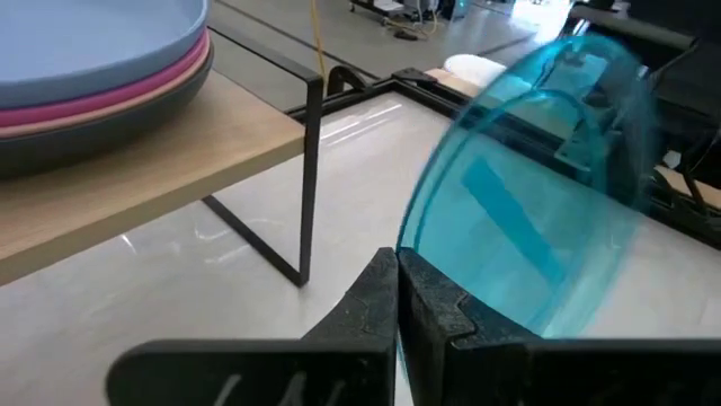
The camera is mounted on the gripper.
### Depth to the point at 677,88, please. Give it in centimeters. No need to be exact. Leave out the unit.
41

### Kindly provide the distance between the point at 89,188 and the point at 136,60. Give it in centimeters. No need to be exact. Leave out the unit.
6

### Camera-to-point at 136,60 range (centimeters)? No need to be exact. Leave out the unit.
15

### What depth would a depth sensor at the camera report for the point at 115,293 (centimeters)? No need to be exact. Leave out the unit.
29

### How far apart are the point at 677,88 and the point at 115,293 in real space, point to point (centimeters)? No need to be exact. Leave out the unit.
60

